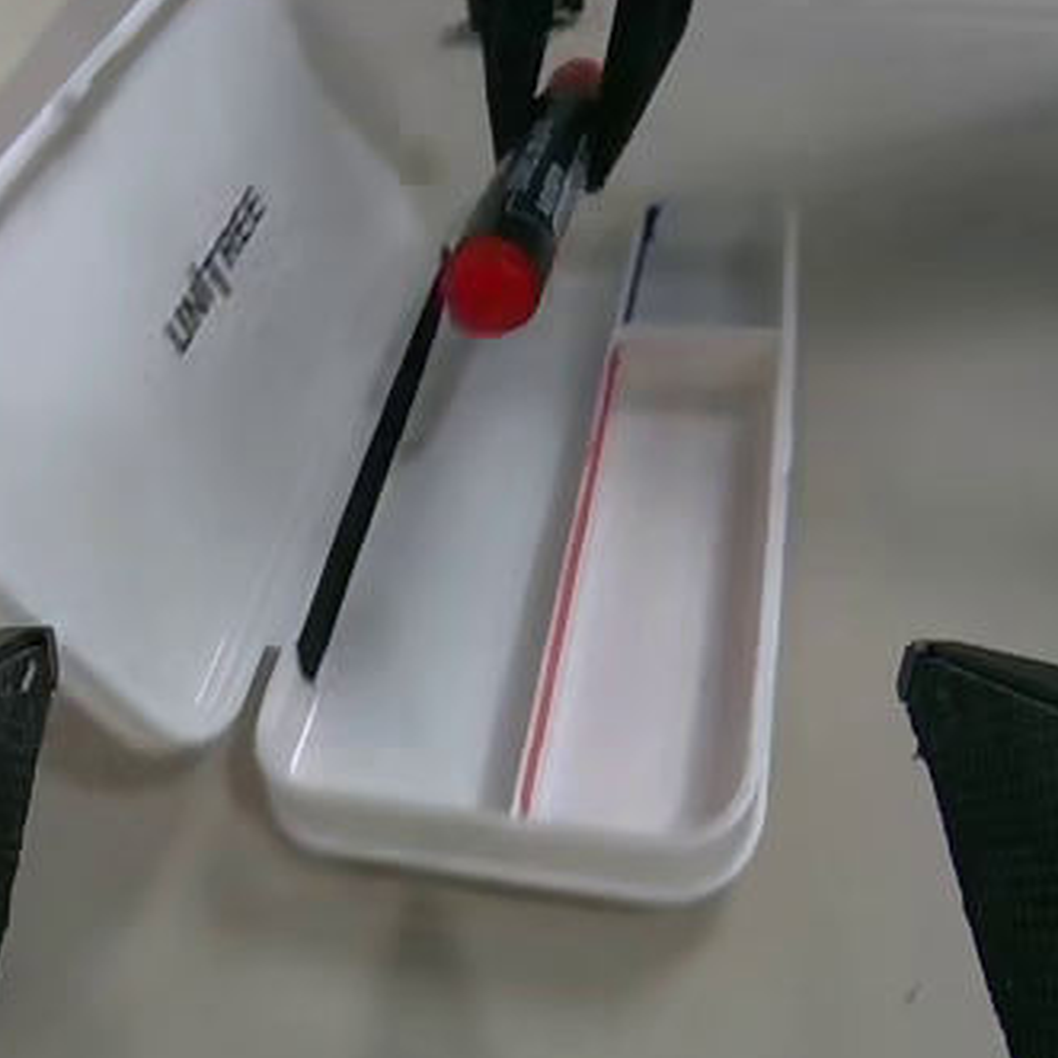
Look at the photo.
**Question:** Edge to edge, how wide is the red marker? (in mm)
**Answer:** 18

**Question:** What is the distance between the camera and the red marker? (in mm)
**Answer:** 251

